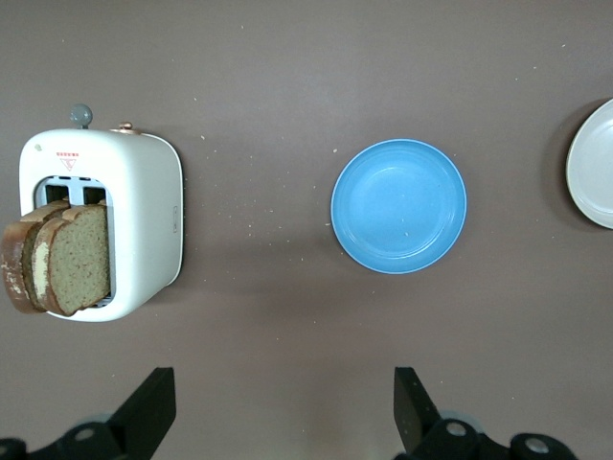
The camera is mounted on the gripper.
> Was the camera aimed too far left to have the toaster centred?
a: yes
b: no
b
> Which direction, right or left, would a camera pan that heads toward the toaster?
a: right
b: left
b
